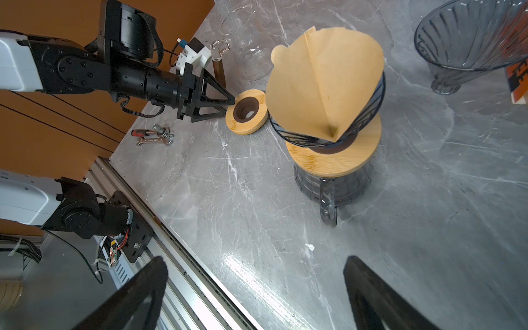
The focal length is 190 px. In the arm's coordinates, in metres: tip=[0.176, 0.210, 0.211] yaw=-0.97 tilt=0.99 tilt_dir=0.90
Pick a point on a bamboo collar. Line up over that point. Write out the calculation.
Bamboo collar: at (334, 163)
Spot straight below the gripper: (315, 259)
Offset right in the image ≈ 0.046 m
Offset up in the image ≈ 0.083 m
Image right, in the arm's axes = (cos(yaw), sin(yaw)) = (cos(-0.97), sin(-0.97)) = (0.565, -0.825)
Image up, in the arm's axes = (-sin(yaw), cos(yaw)) = (0.825, 0.565)
Move = offset right * image right + offset up * image up = 0.046 * (0.565, -0.825) + 0.083 * (0.825, 0.565) = (0.094, 0.009) m
New position = tip + move = (0.176, 0.210) + (0.094, 0.009) = (0.270, 0.219) m
Length of the move = sqrt(0.094^2 + 0.009^2) = 0.094 m
Lined up to begin with (within 0.02 m)? 0.094 >= 0.02, so no
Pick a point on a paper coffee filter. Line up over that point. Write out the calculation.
Paper coffee filter: at (322, 80)
Spot straight below the gripper: (315, 259)
Offset right in the image ≈ 0.050 m
Offset up in the image ≈ 0.147 m
Image right, in the arm's axes = (cos(yaw), sin(yaw)) = (cos(-0.97), sin(-0.97)) = (0.565, -0.825)
Image up, in the arm's axes = (-sin(yaw), cos(yaw)) = (0.825, 0.565)
Move = offset right * image right + offset up * image up = 0.050 * (0.565, -0.825) + 0.147 * (0.825, 0.565) = (0.150, 0.042) m
New position = tip + move = (0.176, 0.210) + (0.150, 0.042) = (0.326, 0.252) m
Length of the move = sqrt(0.150^2 + 0.042^2) = 0.156 m
Lined up to begin with (within 0.02 m)? 0.156 >= 0.02, so no
